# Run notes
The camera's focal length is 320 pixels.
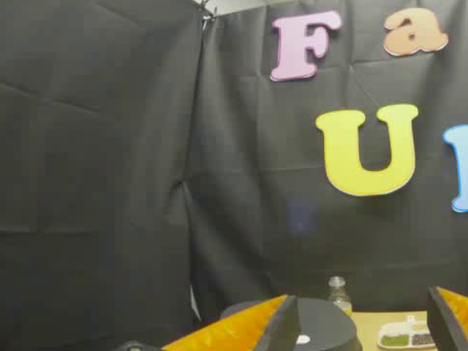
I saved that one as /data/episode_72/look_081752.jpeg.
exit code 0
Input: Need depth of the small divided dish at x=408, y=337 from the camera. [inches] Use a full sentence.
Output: The small divided dish at x=408, y=337 sits 24.4 inches from the camera.
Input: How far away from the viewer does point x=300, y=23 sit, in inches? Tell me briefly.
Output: The camera depth at point x=300, y=23 is 48.8 inches.
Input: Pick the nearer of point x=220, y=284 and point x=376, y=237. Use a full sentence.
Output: Between point x=220, y=284 and point x=376, y=237, the one more in the foreground is point x=376, y=237.
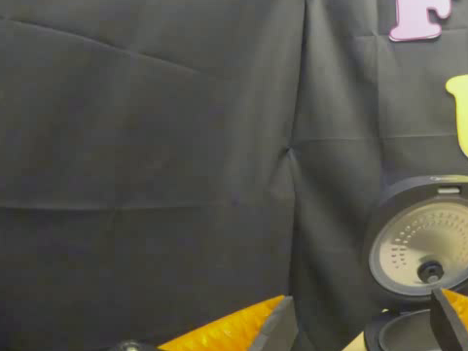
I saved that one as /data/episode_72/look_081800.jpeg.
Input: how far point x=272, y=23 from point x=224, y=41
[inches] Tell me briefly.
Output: distance from point x=272, y=23 to point x=224, y=41 is roughly 11.1 inches
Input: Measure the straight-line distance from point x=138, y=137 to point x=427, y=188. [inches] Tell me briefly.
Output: Point x=138, y=137 and point x=427, y=188 sit about 25.7 inches from each other.
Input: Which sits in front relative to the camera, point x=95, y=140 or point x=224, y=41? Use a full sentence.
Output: When point x=95, y=140 and point x=224, y=41 are compared by distance to the camera, the closer is point x=95, y=140.
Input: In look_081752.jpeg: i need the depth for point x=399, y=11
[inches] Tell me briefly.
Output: Along the camera's viewing axis, point x=399, y=11 is 39.7 inches out.
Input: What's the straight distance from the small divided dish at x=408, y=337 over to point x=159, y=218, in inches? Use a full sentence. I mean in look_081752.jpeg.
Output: A string stretched from the small divided dish at x=408, y=337 to point x=159, y=218 would measure 36.2 inches.
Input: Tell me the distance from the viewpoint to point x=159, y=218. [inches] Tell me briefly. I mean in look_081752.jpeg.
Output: The distance between the lens and point x=159, y=218 is 45.3 inches.
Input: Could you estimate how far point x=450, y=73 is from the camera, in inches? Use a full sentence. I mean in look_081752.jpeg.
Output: Seen from the camera, point x=450, y=73 lies at a depth of 33.3 inches.
